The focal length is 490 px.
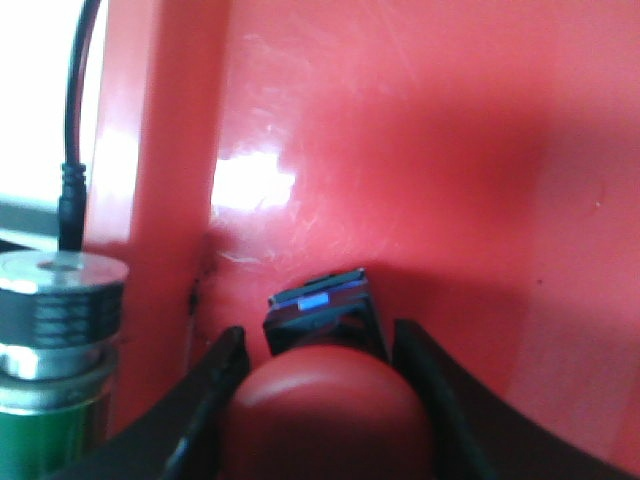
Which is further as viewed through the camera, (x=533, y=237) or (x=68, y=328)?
(x=533, y=237)

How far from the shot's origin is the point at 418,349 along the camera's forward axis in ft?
0.318

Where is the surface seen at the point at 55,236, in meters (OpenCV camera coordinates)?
(-0.084, 0.003, 0.160)

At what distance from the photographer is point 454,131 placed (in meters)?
0.153

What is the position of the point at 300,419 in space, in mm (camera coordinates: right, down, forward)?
(-3, 31, 80)

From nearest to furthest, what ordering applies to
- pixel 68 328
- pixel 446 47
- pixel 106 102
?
pixel 68 328, pixel 106 102, pixel 446 47

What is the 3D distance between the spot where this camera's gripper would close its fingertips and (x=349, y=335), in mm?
10

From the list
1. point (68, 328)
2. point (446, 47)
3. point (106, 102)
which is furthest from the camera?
point (446, 47)

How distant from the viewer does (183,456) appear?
6.6 centimetres

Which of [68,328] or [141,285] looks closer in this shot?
[68,328]

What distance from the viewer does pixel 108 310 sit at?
4.07 inches

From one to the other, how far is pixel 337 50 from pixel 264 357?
0.330ft

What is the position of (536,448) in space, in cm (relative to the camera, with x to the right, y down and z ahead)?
(2.9, 2.9, 6.6)

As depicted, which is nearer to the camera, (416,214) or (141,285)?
(141,285)

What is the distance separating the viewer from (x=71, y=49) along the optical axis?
0.151m

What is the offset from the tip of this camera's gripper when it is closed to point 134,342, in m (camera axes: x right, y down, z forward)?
(-0.052, -0.002, 0.016)

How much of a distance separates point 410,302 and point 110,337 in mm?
92

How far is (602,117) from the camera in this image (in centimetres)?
15.1

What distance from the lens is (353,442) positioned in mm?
79

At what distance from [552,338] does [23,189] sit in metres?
0.175

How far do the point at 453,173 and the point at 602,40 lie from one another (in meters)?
0.058

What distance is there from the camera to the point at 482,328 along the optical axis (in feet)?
0.523

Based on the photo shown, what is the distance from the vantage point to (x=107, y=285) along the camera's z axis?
102mm

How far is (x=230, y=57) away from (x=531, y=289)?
11.9 centimetres

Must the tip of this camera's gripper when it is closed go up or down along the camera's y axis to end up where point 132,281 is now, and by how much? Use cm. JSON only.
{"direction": "up", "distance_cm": 1.8}

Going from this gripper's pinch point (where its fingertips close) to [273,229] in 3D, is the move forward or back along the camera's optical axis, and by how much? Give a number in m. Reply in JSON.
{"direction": "forward", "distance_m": 0.042}
